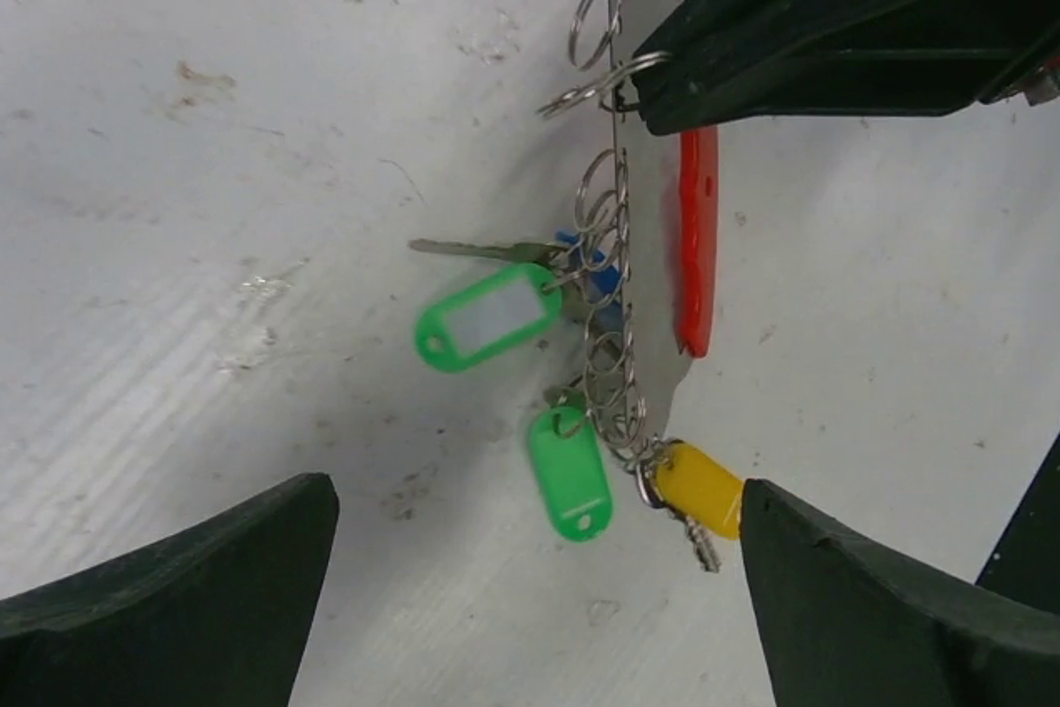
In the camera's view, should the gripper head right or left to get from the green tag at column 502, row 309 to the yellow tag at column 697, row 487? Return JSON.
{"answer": "right"}

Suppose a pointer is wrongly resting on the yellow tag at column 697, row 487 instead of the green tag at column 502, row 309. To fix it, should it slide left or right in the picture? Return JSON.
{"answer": "left"}

